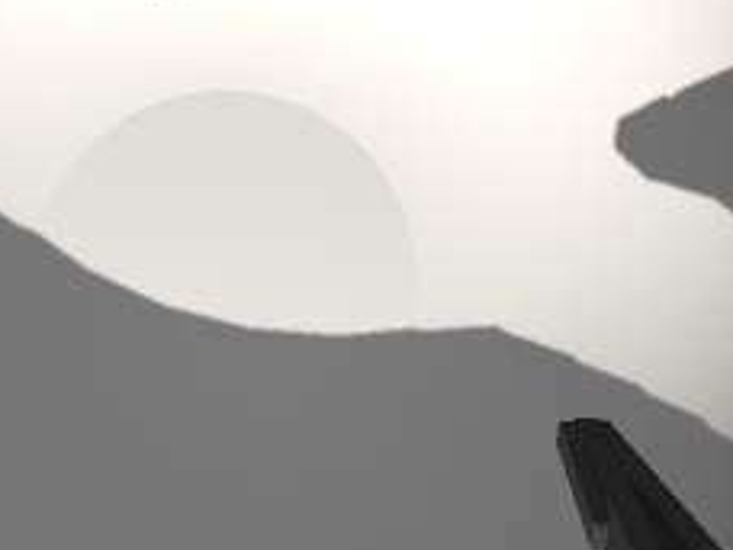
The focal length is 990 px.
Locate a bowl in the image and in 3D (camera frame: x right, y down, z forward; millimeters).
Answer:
[188, 249], at (-35, -5, 193)

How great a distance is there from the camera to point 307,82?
194 millimetres

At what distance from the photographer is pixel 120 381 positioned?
0.191 m

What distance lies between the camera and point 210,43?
7.66 inches

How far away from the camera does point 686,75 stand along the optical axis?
15.7 cm

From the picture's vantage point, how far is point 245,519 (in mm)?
187

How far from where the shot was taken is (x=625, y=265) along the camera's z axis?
0.171m
